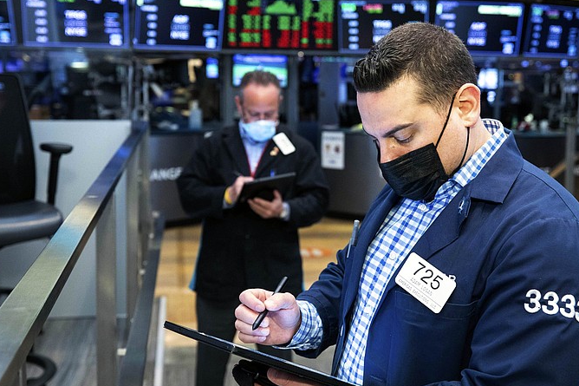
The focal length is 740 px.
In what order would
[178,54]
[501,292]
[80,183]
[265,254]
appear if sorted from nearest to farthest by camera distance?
[501,292] → [265,254] → [80,183] → [178,54]

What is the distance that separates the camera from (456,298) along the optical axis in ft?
4.08

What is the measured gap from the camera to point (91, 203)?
1.81m

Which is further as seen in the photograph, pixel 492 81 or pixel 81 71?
pixel 492 81

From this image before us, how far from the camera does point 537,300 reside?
1.13 meters

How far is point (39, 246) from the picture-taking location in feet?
14.4

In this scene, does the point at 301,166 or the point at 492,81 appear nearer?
the point at 301,166

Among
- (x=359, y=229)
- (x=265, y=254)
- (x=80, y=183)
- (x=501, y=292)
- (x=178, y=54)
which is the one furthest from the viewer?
(x=178, y=54)

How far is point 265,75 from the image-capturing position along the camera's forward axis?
309 centimetres

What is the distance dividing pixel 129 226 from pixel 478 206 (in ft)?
7.08

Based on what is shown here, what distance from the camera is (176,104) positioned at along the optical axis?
8.05 metres

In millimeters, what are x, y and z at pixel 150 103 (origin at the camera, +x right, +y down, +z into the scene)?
(-1485, -954, 7931)

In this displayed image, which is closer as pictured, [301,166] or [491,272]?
[491,272]

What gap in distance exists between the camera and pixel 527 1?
7134 mm

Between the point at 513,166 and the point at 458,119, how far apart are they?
0.13 m

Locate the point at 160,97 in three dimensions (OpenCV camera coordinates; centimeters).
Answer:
(-138, -103, 799)

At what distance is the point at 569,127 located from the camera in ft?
15.9

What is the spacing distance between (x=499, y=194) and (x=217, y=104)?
7.04m

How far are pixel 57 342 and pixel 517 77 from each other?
6130 mm

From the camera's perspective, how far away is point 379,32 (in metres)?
6.91

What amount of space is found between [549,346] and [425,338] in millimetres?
227

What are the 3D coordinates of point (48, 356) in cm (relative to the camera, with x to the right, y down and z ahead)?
(-127, 86, 394)

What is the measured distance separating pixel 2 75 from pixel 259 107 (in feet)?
4.40
